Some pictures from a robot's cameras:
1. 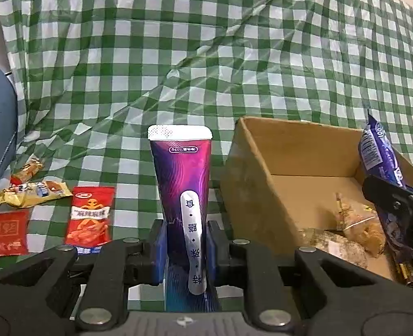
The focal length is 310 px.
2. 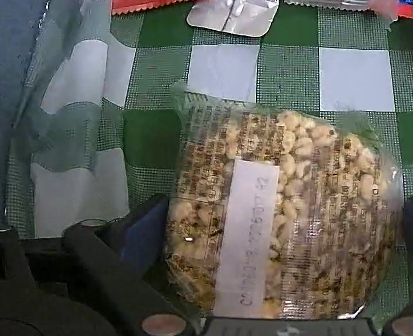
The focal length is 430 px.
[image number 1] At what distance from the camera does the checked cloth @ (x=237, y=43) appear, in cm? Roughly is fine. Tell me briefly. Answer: 65 cm.
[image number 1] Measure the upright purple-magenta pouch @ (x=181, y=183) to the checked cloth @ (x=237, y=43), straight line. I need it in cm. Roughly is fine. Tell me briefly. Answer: Around 57 cm, point to point.
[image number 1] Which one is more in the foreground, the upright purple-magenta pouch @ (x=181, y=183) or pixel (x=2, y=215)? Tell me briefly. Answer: That would be the upright purple-magenta pouch @ (x=181, y=183).
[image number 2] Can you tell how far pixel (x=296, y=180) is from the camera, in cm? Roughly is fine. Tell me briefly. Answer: The camera is 13 cm from pixel (x=296, y=180).
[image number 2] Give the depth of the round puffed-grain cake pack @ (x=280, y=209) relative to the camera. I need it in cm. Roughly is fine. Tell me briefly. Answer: Close to 13 cm.
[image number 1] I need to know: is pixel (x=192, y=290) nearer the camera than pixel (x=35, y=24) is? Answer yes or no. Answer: Yes.
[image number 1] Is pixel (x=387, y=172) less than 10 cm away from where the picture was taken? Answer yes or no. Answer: No.
